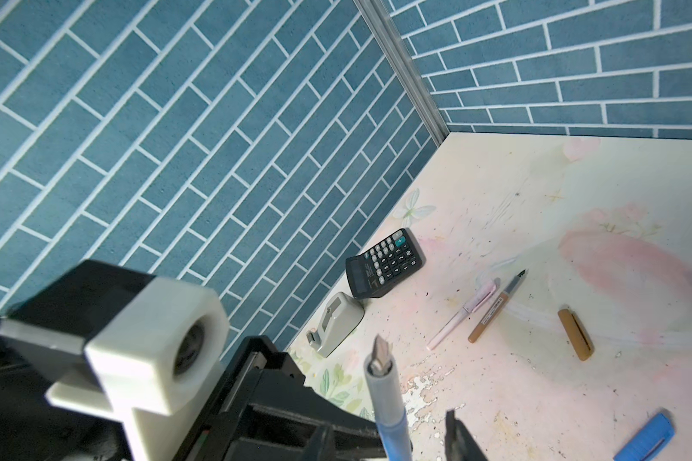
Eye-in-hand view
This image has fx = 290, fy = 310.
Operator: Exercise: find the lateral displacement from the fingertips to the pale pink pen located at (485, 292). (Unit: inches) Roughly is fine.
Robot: right by 6 inches
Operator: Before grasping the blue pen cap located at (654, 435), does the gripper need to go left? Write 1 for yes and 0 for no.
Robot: 0
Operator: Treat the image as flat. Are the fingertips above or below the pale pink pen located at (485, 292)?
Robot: below
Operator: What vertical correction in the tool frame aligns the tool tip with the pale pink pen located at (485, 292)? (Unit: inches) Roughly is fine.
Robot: down by 5 inches
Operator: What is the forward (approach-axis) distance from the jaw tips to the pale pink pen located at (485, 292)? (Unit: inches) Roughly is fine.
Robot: 12 inches
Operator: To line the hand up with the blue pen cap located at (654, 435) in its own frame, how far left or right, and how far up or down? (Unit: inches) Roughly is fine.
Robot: right by 10 inches, down by 6 inches
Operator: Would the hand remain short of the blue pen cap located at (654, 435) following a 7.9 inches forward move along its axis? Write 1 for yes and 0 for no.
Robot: 0
